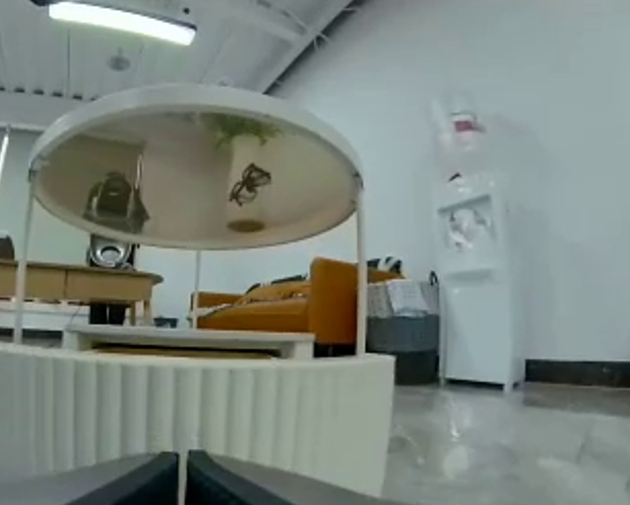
From this vantage point, how far off is the coffee table at x=195, y=173? Tell me briefly.
It's 0.48 m away.

I want to know how far pixel x=405, y=183 is from the camera. Tell me briefly.
2.04 m.

Please estimate how far the coffee table at x=195, y=173 lies from pixel x=210, y=288. Tell me briefly.
Around 3.34 m, point to point.

What depth would a depth sensor at the camera report for pixel x=68, y=126? Tell me briefly.
It's about 0.28 m away.

From the camera's point of view, is pixel x=107, y=317 more than 1 m away?
Yes.

Which is closer to where the photo was taken from, pixel x=306, y=228 or pixel x=210, y=288? Tell me briefly.
Closer: pixel x=306, y=228

